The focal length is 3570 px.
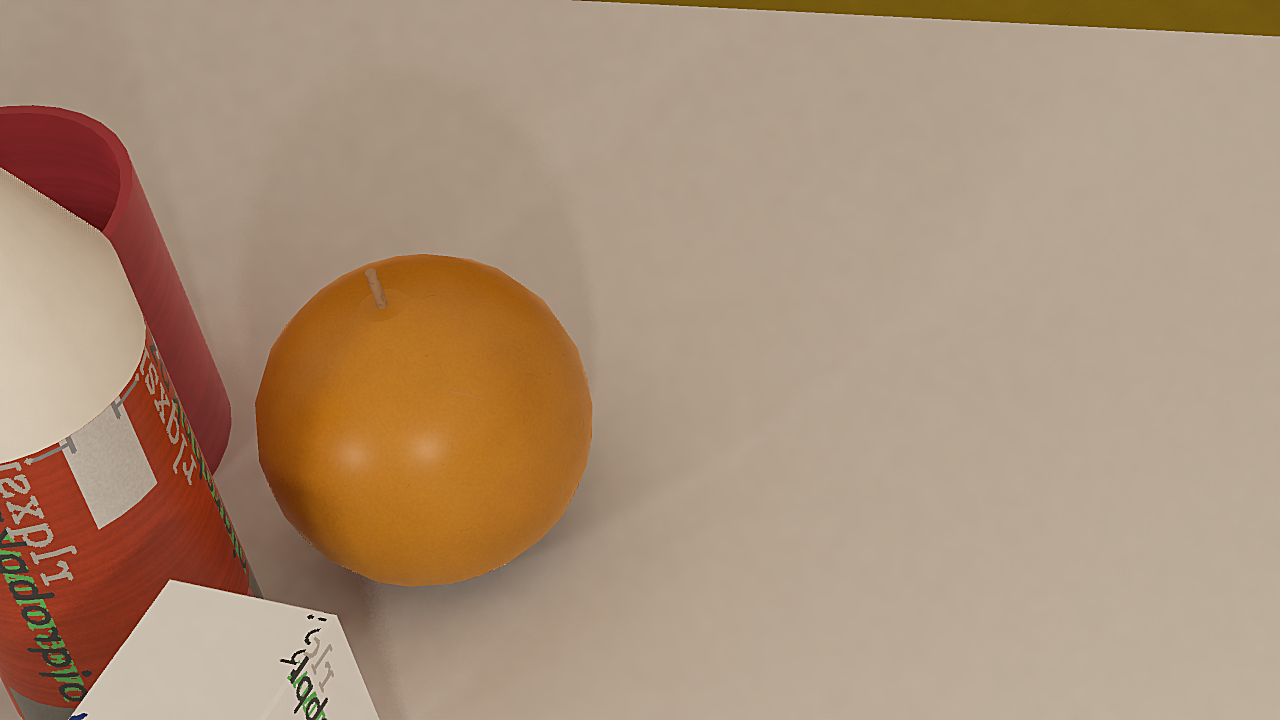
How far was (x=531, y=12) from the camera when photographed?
3.315 feet

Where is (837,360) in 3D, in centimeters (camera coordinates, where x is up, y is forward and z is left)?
(0.0, 87.2, -4.8)

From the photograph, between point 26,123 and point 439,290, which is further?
point 26,123

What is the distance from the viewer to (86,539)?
2.517 ft

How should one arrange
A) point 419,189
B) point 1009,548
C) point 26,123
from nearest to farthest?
point 1009,548, point 26,123, point 419,189

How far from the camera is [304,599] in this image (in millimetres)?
852

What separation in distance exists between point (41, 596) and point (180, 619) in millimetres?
60

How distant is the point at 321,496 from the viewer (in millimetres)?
807

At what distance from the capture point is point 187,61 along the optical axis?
103.1cm

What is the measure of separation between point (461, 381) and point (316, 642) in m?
0.102

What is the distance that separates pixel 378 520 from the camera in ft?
2.636

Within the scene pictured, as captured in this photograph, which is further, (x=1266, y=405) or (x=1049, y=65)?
(x=1049, y=65)

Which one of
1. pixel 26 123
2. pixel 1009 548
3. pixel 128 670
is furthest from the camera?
pixel 26 123

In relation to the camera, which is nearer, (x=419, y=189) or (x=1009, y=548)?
(x=1009, y=548)

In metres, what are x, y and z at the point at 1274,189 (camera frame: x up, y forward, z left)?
(0.042, 0.882, -0.157)

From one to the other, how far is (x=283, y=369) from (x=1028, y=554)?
17.5 centimetres

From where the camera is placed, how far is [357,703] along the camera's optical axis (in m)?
0.732

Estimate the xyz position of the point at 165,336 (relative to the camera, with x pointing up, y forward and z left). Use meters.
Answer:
(0.006, 0.868, 0.115)

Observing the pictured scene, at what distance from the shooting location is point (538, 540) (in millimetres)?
828

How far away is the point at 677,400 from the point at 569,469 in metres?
0.064

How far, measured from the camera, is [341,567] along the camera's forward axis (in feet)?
2.814

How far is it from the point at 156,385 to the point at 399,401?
5.7 centimetres

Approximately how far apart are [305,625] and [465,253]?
0.234 m
